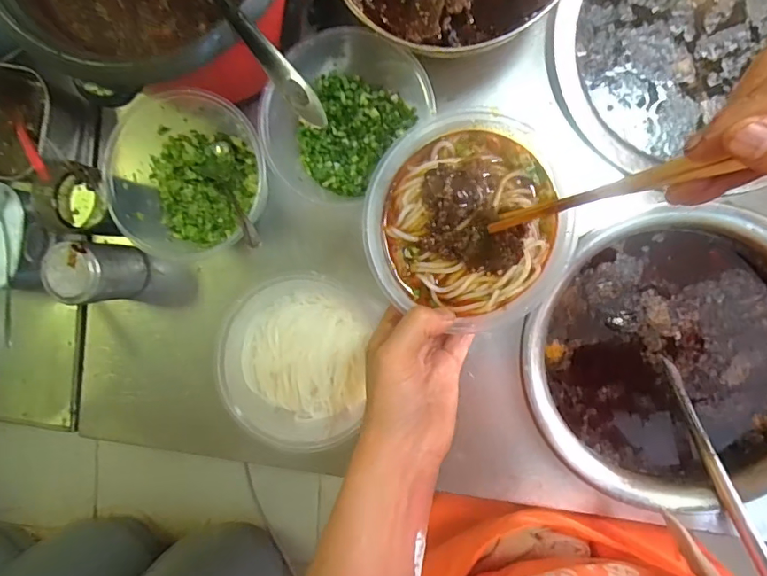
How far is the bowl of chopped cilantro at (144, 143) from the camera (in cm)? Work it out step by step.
Endpoints: (184, 89), (184, 260)
Actual span ≈ 15.5 cm
Apparent span = 260 - 89 = 171 px
Focal length ≈ 510 px
Distance from the camera = focal length × actual span / apparent span = 510 × 15.5 / 171 = 46.2 cm
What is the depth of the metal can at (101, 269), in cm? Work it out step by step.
Endpoints: (39, 270), (149, 276)
Actual span ≈ 10.3 cm
Apparent span = √((149 - 39)² + (276 - 270)²) = 110 px
Distance from the camera = focal length × actual span / apparent span = 510 × 10.3 / 110 = 47.8 cm
